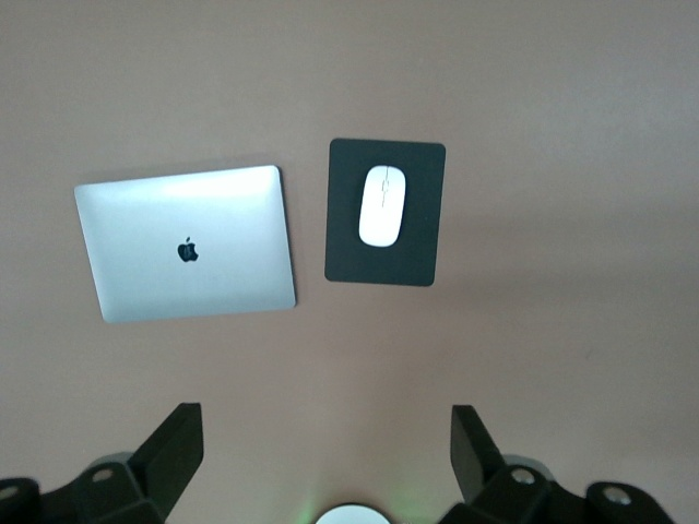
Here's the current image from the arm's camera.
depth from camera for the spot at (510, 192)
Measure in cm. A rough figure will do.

61

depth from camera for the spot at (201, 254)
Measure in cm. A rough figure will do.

63

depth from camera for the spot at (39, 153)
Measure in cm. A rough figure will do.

61

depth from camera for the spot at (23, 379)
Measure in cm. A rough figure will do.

69

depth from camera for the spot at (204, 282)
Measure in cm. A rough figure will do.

64

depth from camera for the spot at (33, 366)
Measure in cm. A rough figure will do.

68

